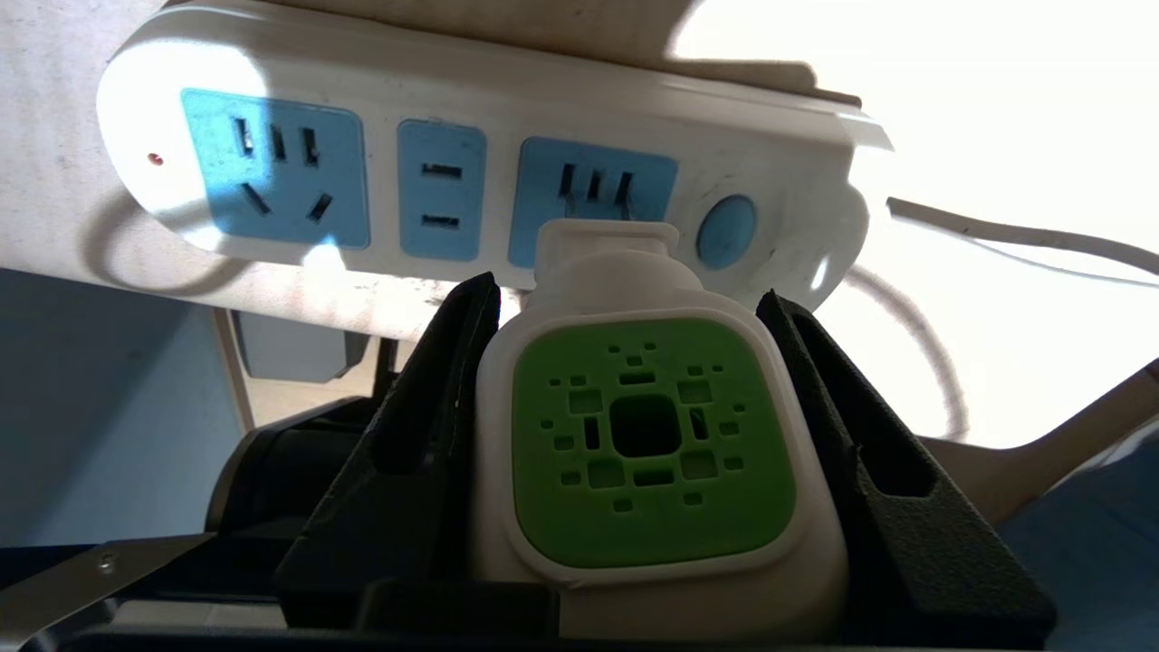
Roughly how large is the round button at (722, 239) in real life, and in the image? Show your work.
True span ≈ 1.9 cm
Edges: (707, 266), (746, 197)
Span in the image = √((746 − 707)² + (266 − 197)²) = 79 px
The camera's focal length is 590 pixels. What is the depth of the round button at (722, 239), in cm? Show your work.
Distance = focal length × true span / span in the image = 590 × 1.9 / 79 = 14.2 cm
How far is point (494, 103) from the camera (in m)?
0.12
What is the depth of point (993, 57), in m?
0.14
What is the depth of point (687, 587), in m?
0.07
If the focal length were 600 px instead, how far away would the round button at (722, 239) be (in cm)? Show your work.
Distance = focal length × true span / span in the image = 600 × 1.9 / 79 = 14.4 cm
